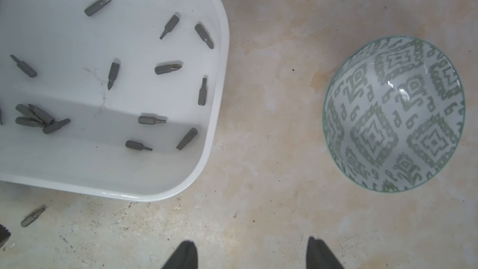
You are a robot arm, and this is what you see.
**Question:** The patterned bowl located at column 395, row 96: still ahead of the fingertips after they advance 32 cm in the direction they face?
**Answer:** Nope.

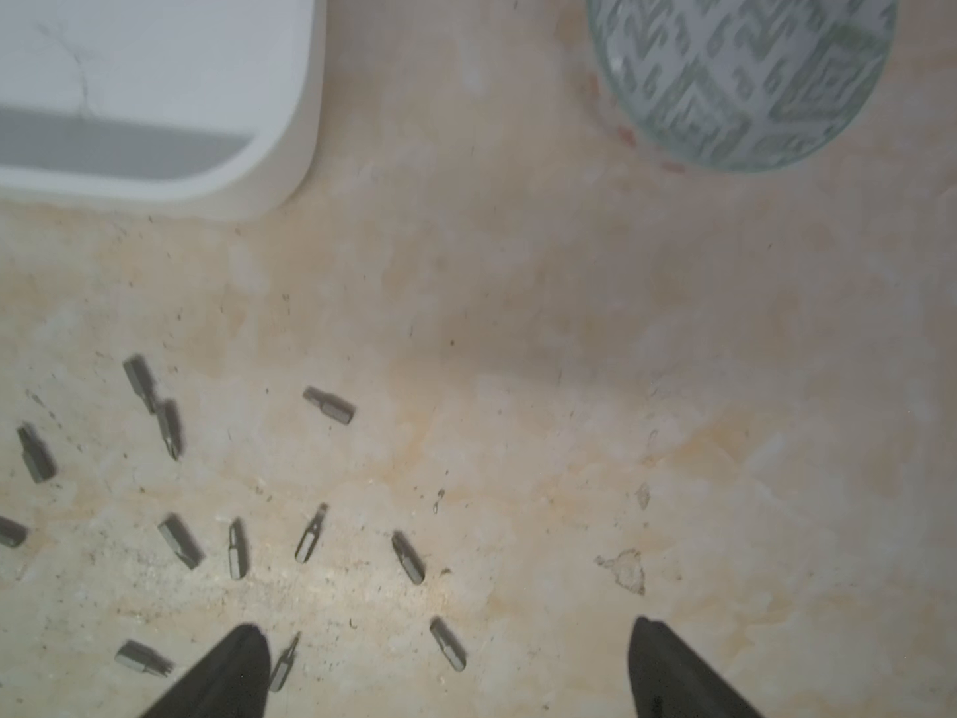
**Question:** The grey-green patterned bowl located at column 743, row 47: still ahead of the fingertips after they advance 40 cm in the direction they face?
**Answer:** Nope.

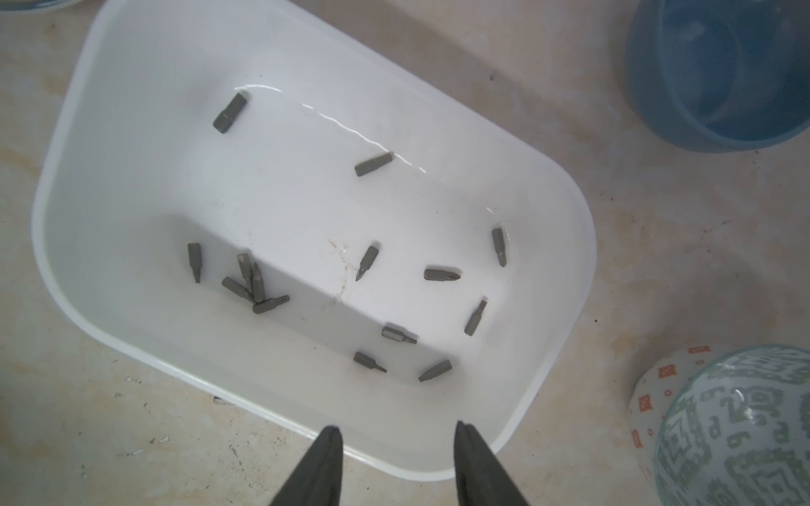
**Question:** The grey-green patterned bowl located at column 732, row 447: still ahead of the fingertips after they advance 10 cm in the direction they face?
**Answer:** Nope.

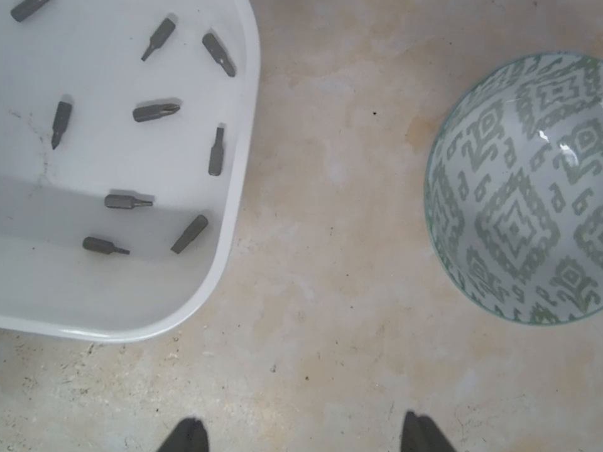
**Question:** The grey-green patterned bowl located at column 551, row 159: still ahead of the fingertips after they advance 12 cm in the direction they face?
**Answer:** Yep.

